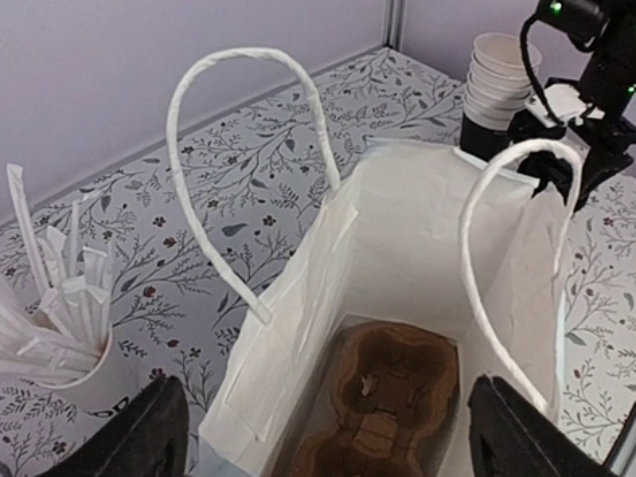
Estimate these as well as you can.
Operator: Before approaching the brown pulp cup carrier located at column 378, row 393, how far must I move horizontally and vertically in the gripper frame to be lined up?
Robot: 1.9 in right and 10.6 in down
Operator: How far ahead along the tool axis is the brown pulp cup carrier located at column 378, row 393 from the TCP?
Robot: roughly 8.0 in
